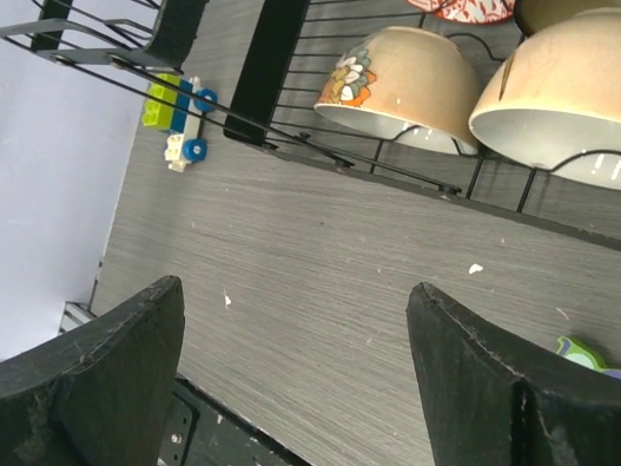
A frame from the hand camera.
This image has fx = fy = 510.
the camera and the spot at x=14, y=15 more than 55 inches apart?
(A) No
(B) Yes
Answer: (A)
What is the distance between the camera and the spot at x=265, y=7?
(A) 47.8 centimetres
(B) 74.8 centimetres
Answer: (A)
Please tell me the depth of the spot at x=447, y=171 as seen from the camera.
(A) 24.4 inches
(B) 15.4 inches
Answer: (B)
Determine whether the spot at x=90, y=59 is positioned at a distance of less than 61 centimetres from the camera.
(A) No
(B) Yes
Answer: (B)
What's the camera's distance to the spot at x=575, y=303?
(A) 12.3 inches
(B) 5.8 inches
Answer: (A)
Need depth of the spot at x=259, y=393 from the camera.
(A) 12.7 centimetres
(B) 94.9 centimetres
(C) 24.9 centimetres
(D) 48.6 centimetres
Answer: (D)
